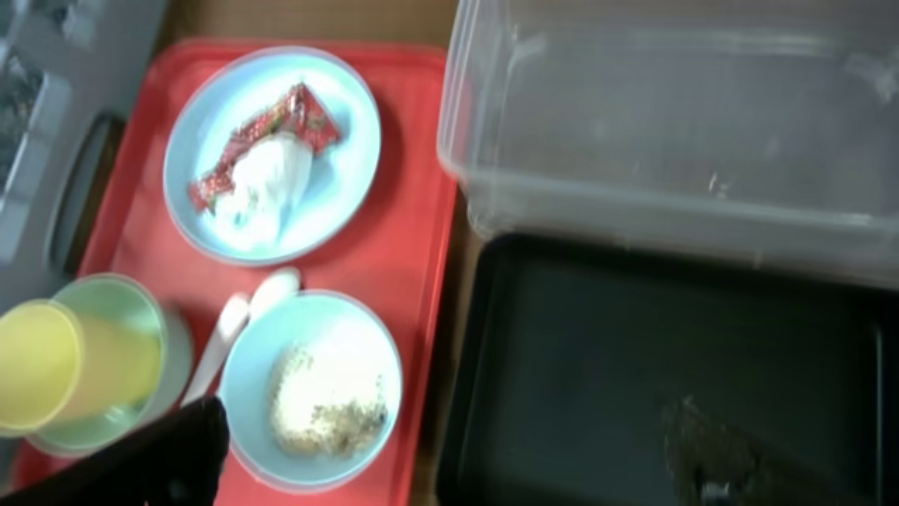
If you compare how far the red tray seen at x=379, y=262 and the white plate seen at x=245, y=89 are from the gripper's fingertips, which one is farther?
the white plate

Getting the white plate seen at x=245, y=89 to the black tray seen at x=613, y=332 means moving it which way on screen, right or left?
right

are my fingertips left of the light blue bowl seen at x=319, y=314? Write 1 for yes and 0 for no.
0

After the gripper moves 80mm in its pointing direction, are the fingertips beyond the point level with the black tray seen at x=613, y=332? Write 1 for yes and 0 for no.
0

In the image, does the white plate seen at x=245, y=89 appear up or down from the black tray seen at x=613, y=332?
up

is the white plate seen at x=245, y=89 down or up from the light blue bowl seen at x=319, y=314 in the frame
up

